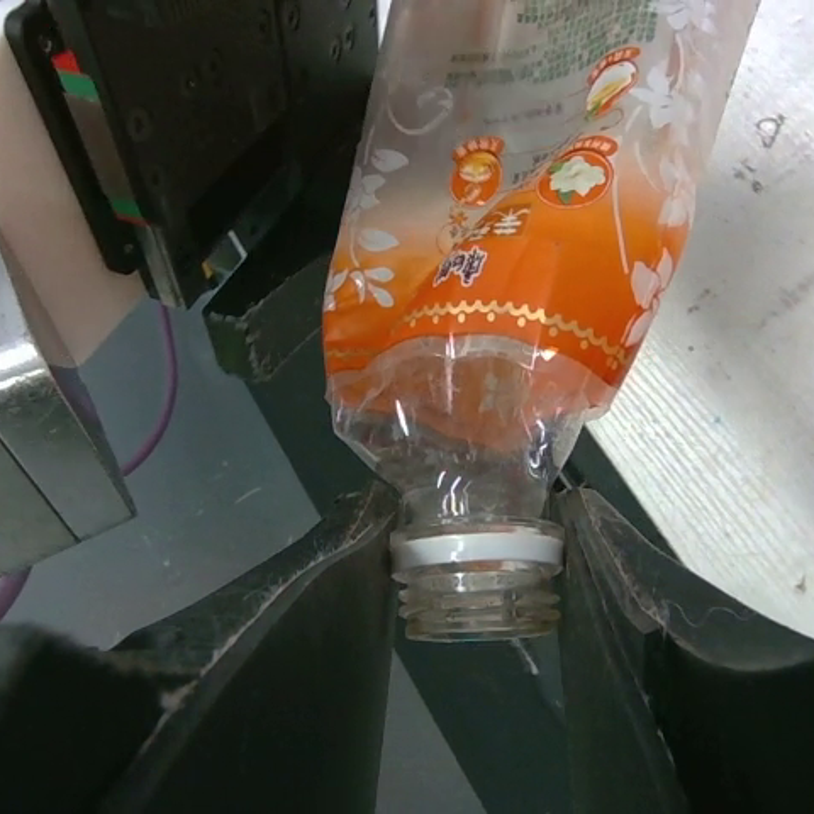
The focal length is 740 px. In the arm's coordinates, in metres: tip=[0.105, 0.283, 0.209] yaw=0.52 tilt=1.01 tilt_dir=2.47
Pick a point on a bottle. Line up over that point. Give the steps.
Bottle: pixel (548, 100)
Spot straight below the gripper: (716, 460)
Error right in the image ≈ 0.020 m (measured in the arm's xy plane; from this camera angle, the point appears left of the landing spot)
Error up in the image ≈ 0.074 m
Image right, in the arm's axes = (cos(yaw), sin(yaw)) = (cos(0.52), sin(0.52)) = (0.868, 0.497)
Image up, in the arm's axes = (-sin(yaw), cos(yaw)) = (-0.497, 0.868)
Move = error right × image right + error up × image up = 0.020 × (0.868, 0.497) + 0.074 × (-0.497, 0.868) = (-0.019, 0.074) m
New position = tip + move = (0.105, 0.283) + (-0.019, 0.074) = (0.086, 0.357) m
Distance to move = √((-0.019)² + 0.074²) = 0.076 m
Lined up to begin with (within 0.02 m)? 0.076 ≥ 0.02, so no
